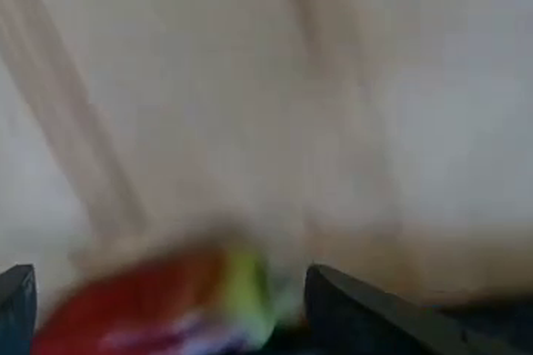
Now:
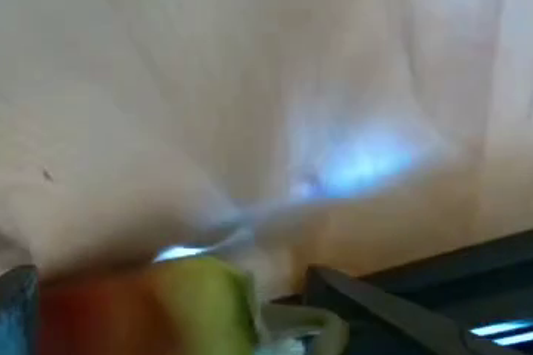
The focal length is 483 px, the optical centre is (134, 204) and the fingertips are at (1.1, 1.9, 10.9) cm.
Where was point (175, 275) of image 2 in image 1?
[230, 256]
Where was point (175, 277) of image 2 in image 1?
[230, 256]
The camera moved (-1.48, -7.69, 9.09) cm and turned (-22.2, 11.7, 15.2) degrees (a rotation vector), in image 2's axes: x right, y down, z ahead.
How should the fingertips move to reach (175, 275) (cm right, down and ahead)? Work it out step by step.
In image 1: (230, 256)
Lens distortion: small
Without the rotation = (230, 256) rotated by (22.2, -11.7, -15.2) degrees = (117, 53)
Shift in y = 53 - 275 = -222 px
Pixels from centre = 53 - 204 = -151 px
Depth = (focal length * move down - pixels from centre * move ahead) / shift = (483 * (-7.69) - (-151) * 9.09) / (-222) = (-3714.27 - (-1372.59)) / (-222) = -2341.68 / (-222) = 10.5 cm
Right of the camera = (x - centre x) * depth / focal length = (175 - 134) * 10.5 / 483 = 0.9 cm
Down from the camera = (y - centre y) * depth / focal length = (275 - 204) * 10.5 / 483 = 1.5 cm
From the fingertips = (right, down, depth) - fingertips = (0.9, 1.5, 10.5) - (1.1, 1.9, 10.9) = (-0.2, -0.4, -0.4) cm
Between the fingers? yes
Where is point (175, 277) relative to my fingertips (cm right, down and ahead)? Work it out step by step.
In image 1: (230, 256)
Lens distortion: small
Without the rotation = (230, 256) rotated by (22.2, -11.7, -15.2) degrees = (117, 53)
Shift in y = 53 - 277 = -224 px
Pixels from centre = 53 - 204 = -151 px
Depth = (focal length * move down - pixels from centre * move ahead) / shift = (483 * (-7.69) - (-151) * 9.09) / (-224) = (-3714.27 - (-1372.59)) / (-224) = -2341.68 / (-224) = 10.5 cm
Right of the camera = (x - centre x) * depth / focal length = (175 - 134) * 10.5 / 483 = 0.9 cm
Down from the camera = (y - centre y) * depth / focal length = (277 - 204) * 10.5 / 483 = 1.6 cm
From the fingertips = (right, down, depth) - fingertips = (0.9, 1.6, 10.5) - (1.1, 1.9, 10.9) = (-0.2, -0.3, -0.4) cm
Between the fingers? yes
